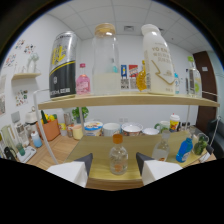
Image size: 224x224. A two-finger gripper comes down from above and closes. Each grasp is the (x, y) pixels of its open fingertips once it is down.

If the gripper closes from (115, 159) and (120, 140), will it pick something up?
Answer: Yes

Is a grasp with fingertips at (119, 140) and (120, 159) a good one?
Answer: Yes

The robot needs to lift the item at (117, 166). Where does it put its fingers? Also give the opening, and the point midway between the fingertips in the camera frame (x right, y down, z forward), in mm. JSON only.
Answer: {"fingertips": [[105, 150], [130, 148]], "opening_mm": 48, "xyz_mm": [11, 70, 155]}

